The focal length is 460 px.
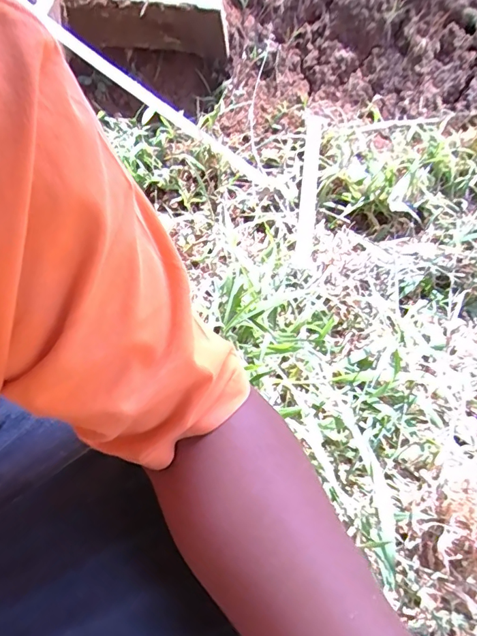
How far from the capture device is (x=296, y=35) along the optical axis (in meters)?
1.21

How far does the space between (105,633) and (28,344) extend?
170 mm

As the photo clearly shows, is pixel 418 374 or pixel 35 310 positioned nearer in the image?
pixel 35 310

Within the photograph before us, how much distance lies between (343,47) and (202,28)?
0.37 meters

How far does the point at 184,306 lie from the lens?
243mm

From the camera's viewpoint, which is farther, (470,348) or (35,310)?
(470,348)

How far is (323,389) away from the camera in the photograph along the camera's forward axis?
2.112 ft

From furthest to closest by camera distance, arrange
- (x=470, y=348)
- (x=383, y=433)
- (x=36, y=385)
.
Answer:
(x=470, y=348), (x=383, y=433), (x=36, y=385)

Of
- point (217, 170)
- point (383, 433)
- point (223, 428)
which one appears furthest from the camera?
point (217, 170)

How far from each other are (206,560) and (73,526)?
0.09m

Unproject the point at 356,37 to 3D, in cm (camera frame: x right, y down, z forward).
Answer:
(31.1, -73.6, 121.8)

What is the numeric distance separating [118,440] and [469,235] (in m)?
0.82

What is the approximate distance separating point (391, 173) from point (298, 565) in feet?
2.79

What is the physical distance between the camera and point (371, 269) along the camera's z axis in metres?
0.76

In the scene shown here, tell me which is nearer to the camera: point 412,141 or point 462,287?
point 462,287

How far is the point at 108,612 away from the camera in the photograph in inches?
10.09

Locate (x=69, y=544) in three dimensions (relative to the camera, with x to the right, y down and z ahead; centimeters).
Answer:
(-10.1, 13.6, 27.7)

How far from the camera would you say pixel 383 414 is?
2.020 ft

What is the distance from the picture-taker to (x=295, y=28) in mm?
1215

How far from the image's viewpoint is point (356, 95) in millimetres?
1168

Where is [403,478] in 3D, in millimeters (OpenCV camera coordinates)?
(216, 210, 607)

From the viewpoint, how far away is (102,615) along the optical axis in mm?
255

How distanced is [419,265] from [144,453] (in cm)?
63.3
